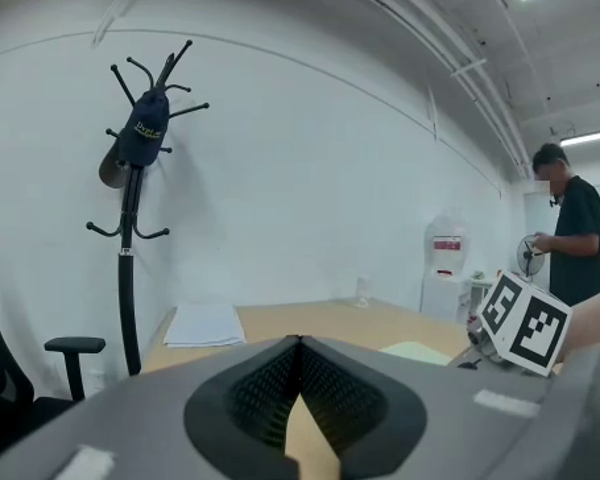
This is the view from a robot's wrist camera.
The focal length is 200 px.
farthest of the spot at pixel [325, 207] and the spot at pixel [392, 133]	The spot at pixel [392, 133].
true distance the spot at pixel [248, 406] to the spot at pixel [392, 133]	1571 millimetres.
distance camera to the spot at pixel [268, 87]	865 millimetres.
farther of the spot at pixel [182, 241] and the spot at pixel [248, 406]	The spot at pixel [182, 241].
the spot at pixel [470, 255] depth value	1755 millimetres.
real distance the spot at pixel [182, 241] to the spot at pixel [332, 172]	789 millimetres.
